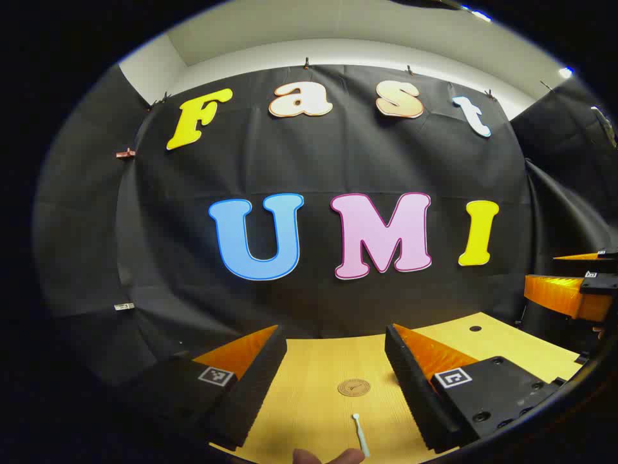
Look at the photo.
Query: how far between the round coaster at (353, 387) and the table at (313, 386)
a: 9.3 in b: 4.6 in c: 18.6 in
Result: b
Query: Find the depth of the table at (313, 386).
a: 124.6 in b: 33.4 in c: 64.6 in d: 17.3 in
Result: d
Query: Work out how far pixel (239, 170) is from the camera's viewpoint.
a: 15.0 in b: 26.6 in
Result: b
